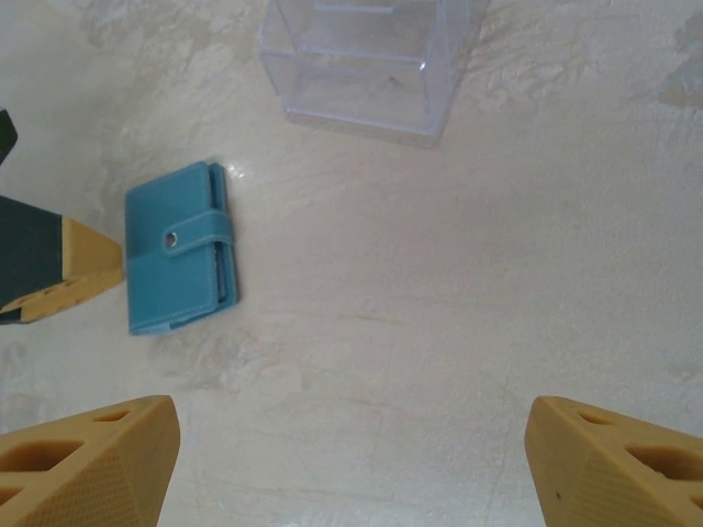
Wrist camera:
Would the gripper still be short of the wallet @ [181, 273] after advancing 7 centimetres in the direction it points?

Yes.

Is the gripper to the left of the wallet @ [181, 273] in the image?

No.

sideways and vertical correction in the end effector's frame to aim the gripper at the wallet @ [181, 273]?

Left by 10.7 centimetres; down by 5.6 centimetres.

